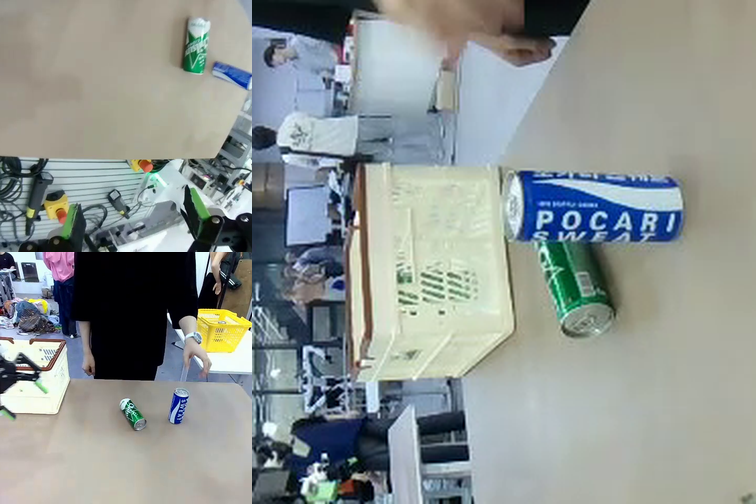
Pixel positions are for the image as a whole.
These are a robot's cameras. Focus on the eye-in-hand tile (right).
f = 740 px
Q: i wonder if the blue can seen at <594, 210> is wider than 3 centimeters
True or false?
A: True
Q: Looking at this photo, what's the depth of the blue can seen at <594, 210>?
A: About 51 centimeters
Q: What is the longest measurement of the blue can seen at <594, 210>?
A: About 13 centimeters
